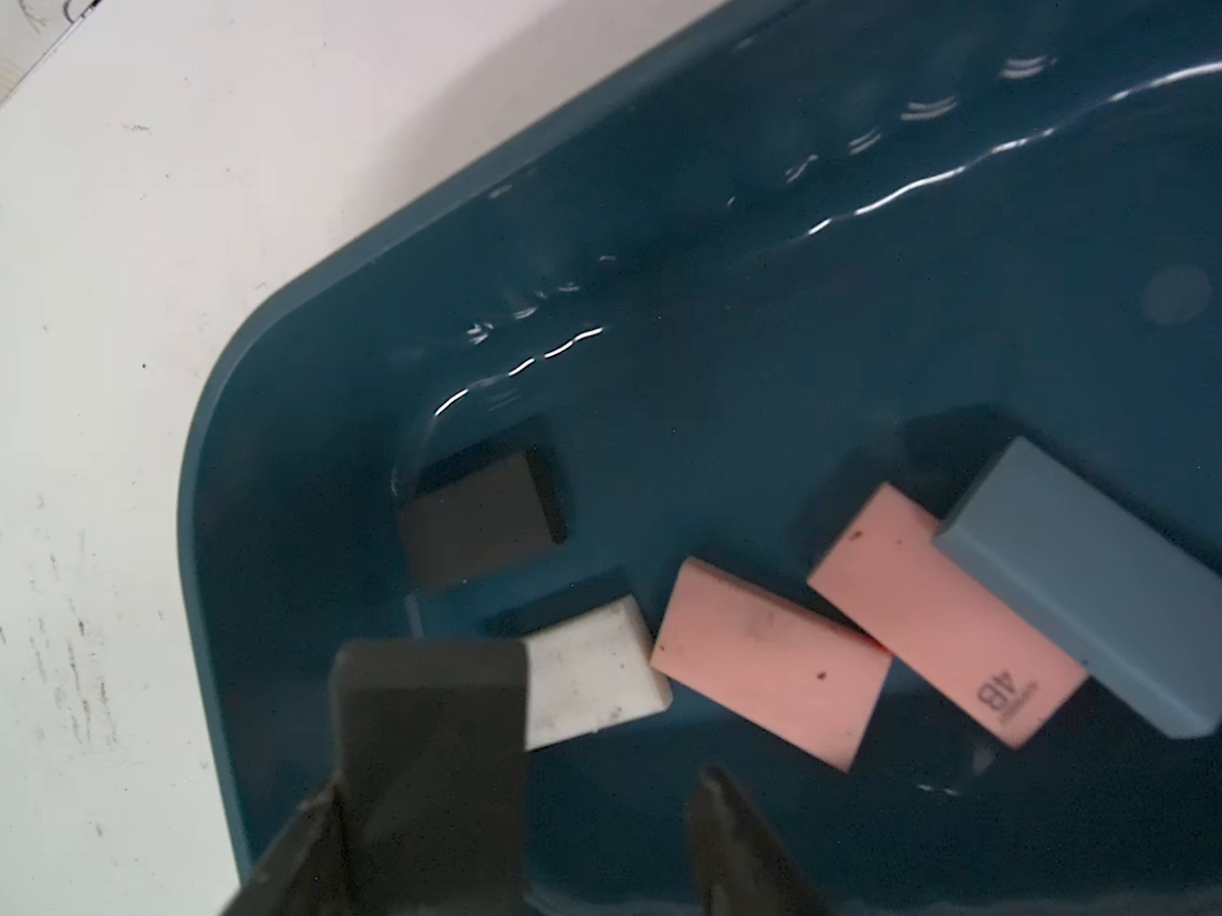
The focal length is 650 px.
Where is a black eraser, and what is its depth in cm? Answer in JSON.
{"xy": [425, 698], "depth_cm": 8.1}
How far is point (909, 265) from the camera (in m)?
0.13
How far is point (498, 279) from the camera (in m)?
0.14
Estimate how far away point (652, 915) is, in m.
0.16
